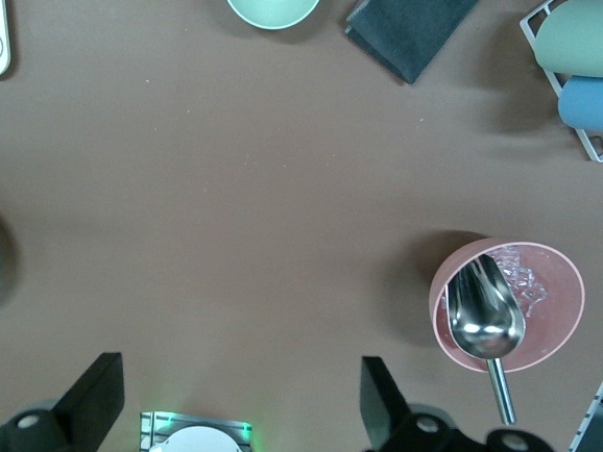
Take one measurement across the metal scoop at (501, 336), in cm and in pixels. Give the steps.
True span ~ 8.1 cm
Endpoints: (470, 354), (525, 324)
Span in pixels = sqrt((525 - 470)**2 + (354 - 324)**2) = 63 px
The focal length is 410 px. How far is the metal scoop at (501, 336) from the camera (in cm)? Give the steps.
Distance from the camera = focal length * true span / span in pixels = 410 * 8.1 / 63 = 52.7 cm
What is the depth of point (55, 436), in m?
0.10
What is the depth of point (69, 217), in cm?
59.6
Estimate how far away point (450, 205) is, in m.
0.58
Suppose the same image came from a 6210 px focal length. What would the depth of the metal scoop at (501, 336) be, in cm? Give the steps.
Distance from the camera = focal length * true span / span in pixels = 6210 * 8.1 / 63 = 798.4 cm
